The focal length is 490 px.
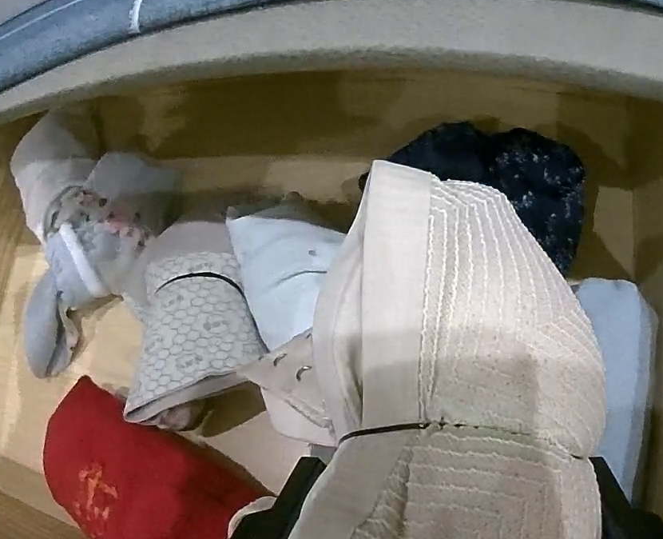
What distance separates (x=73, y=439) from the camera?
0.623 feet

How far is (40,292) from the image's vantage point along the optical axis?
0.249m

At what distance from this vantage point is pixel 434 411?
0.279ft

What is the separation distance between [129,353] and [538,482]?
9.07 inches

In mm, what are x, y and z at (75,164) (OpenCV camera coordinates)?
(-155, -66, 262)

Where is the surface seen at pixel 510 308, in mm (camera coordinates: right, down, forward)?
(35, 7, 93)

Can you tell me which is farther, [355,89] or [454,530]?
[355,89]

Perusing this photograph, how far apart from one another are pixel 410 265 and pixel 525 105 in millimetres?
189

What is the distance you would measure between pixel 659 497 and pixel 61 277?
29.6cm

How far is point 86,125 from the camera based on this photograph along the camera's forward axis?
0.945 ft

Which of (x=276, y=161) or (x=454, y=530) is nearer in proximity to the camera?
(x=454, y=530)

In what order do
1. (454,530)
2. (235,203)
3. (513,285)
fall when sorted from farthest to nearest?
1. (235,203)
2. (513,285)
3. (454,530)

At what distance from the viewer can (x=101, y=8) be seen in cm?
13.1

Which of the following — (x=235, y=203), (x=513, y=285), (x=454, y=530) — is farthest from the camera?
(x=235, y=203)

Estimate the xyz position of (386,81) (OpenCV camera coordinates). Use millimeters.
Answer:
(26, -108, 267)

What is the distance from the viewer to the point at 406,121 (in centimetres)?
25.5

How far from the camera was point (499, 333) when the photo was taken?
90 mm

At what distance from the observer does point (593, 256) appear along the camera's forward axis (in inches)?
8.15

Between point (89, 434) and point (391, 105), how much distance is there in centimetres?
22.1

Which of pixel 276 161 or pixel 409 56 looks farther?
pixel 276 161

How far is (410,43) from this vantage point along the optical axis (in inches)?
4.04

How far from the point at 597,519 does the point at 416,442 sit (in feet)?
0.125

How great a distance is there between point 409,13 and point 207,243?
0.455 ft
